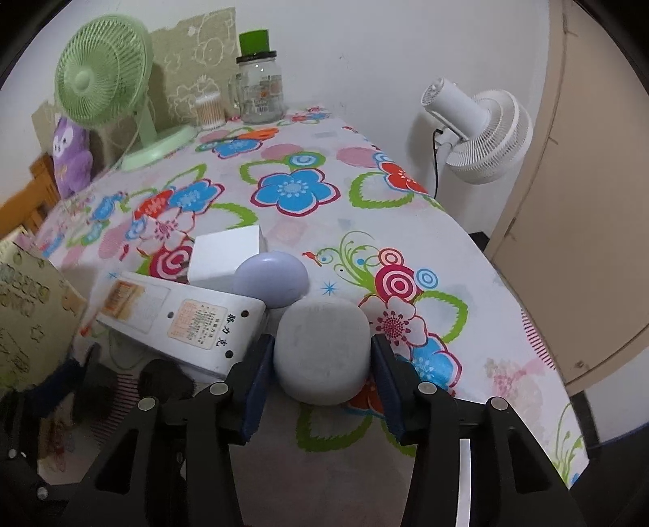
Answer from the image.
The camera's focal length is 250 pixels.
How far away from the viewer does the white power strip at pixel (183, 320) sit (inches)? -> 4.5 in
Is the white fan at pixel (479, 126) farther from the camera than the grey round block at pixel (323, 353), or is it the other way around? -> the white fan
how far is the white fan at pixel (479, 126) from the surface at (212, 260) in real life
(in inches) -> 24.0 in
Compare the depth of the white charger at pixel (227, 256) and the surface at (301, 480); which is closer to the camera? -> the surface at (301, 480)
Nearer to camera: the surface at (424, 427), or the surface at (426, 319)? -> the surface at (424, 427)
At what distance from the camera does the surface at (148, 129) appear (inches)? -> 12.8 in
